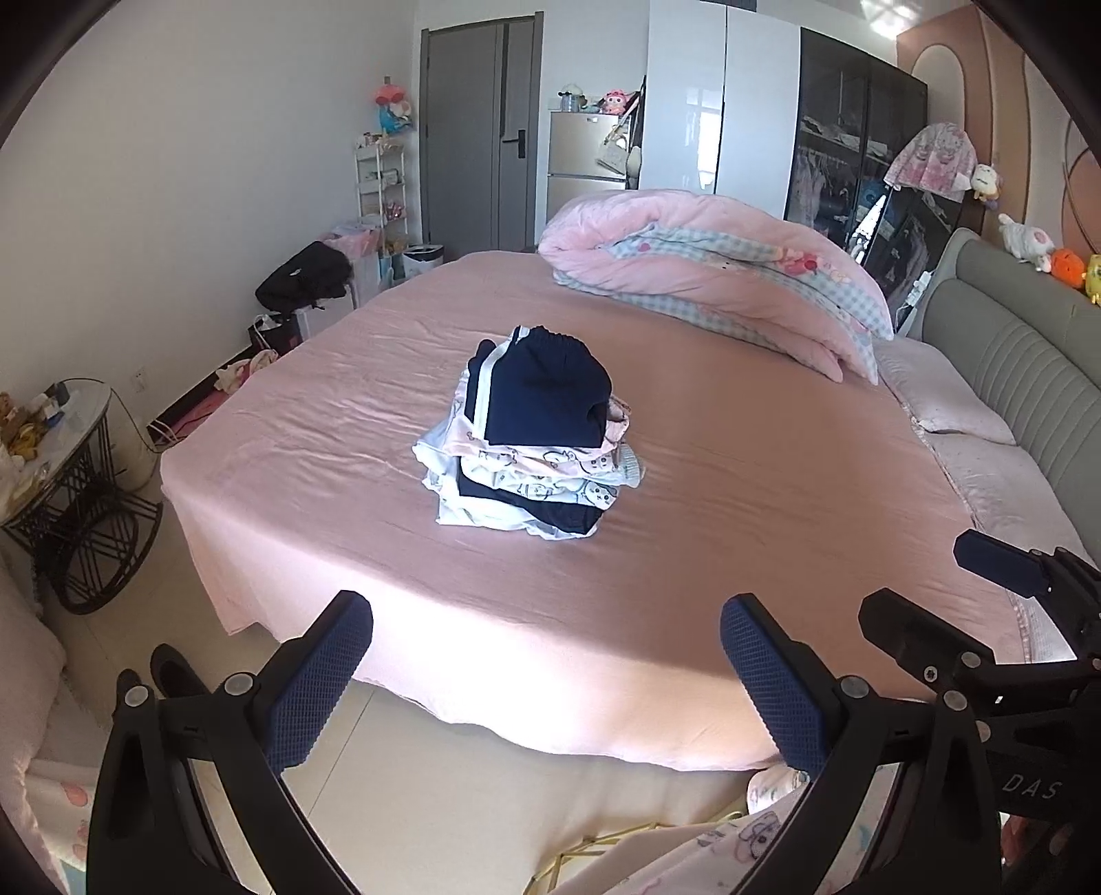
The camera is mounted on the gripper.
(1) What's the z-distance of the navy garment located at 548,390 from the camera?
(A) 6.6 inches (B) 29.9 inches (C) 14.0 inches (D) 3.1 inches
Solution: (C)
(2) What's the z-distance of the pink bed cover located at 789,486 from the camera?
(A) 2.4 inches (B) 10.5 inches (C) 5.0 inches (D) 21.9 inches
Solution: (D)
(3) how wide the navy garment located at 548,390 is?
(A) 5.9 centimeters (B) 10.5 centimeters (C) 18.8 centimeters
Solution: (B)
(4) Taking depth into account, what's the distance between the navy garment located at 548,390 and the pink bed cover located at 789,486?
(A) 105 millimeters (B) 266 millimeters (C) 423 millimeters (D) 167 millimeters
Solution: (C)
